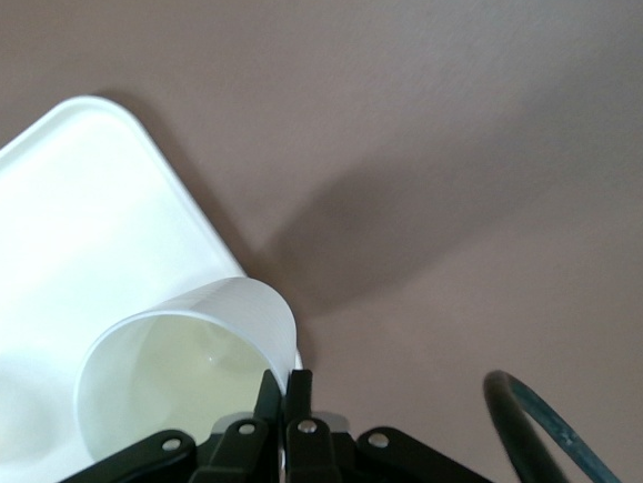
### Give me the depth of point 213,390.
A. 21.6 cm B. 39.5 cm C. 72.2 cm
A

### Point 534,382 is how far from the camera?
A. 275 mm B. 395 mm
A

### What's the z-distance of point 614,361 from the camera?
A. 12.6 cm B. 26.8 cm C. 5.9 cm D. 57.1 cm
B

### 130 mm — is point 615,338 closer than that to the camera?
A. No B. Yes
A

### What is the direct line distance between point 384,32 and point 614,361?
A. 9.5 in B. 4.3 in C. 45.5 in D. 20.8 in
A

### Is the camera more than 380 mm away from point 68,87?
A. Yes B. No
B

